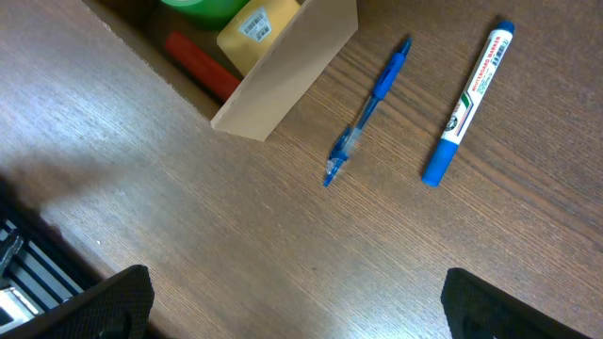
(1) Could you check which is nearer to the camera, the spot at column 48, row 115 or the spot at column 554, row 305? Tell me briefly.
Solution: Looks like the spot at column 554, row 305.
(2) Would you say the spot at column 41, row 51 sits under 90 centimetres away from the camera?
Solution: yes
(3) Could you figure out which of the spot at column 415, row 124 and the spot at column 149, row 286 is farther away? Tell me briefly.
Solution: Probably the spot at column 415, row 124.
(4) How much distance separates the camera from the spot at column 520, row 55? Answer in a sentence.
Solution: It's 24.4 centimetres away.
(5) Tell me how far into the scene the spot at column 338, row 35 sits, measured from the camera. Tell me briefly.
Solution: 24.7 centimetres from the camera.
